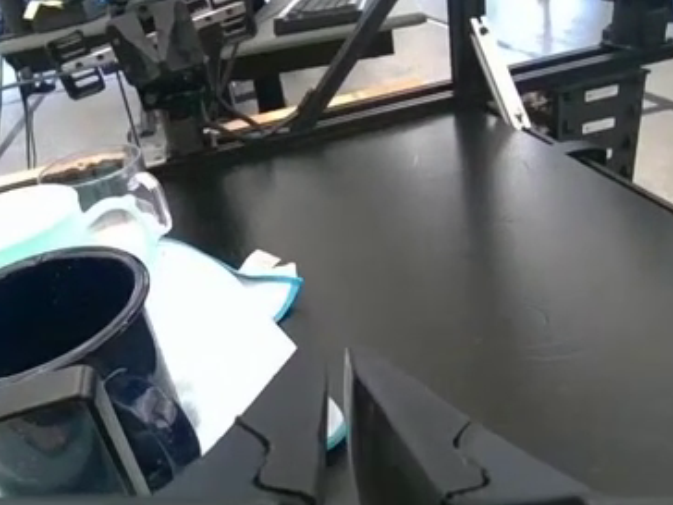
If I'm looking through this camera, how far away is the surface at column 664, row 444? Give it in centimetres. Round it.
31 centimetres
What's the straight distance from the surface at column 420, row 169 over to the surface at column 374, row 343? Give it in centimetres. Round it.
28 centimetres
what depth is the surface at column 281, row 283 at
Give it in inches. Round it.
18 inches
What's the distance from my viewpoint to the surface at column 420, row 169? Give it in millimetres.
627 millimetres
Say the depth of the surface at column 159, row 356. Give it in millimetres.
243 millimetres
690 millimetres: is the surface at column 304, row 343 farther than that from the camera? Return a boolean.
false
